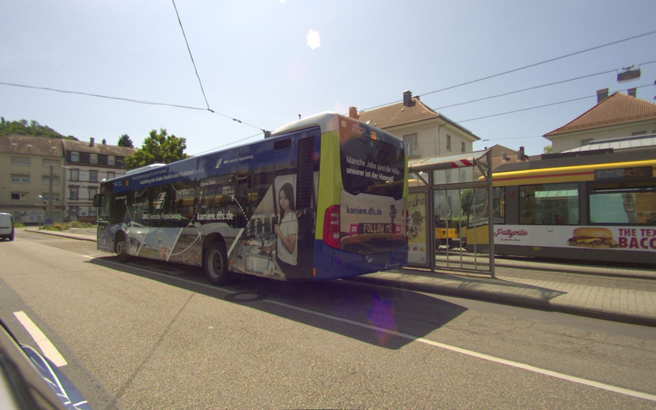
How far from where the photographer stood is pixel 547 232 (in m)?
10.5

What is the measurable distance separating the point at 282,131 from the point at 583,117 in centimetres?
4182

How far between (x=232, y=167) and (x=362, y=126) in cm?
289

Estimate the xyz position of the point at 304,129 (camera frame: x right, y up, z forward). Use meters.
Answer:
(-0.32, 1.21, 5.74)

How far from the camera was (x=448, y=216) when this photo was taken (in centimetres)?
812

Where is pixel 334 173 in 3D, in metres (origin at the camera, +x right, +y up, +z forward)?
(0.18, 0.46, 5.25)

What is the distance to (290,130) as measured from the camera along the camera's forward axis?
601 cm

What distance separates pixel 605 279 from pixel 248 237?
26.9 feet

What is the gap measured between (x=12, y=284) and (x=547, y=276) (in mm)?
12590

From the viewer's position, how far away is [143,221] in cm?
1191

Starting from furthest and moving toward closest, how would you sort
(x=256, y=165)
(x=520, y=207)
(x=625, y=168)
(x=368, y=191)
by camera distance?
(x=520, y=207), (x=625, y=168), (x=256, y=165), (x=368, y=191)

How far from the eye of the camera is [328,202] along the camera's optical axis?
505 cm

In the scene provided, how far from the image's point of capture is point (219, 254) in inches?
282

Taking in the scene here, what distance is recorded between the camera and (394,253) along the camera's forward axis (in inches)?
252

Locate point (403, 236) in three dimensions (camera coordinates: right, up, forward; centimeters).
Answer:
(161, -63, 678)

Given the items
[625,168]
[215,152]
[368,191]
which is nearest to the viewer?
[368,191]

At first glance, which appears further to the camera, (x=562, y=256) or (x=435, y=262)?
(x=562, y=256)

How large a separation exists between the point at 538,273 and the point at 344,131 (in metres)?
7.09

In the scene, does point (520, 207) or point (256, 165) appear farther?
point (520, 207)

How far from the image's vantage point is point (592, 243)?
9.77 m

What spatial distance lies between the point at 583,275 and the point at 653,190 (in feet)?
10.4

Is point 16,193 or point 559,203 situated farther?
point 16,193

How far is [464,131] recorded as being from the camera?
3448 centimetres
